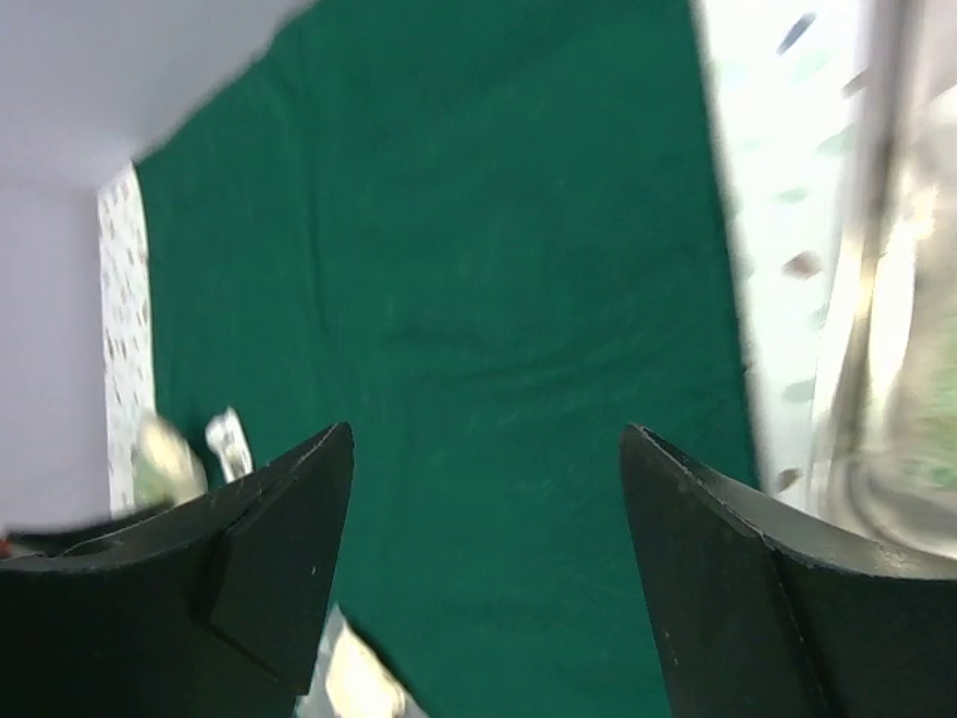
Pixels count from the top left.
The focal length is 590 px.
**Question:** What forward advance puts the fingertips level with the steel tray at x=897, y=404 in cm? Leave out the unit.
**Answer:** 4.1

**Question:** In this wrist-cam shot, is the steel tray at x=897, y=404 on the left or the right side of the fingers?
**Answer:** right

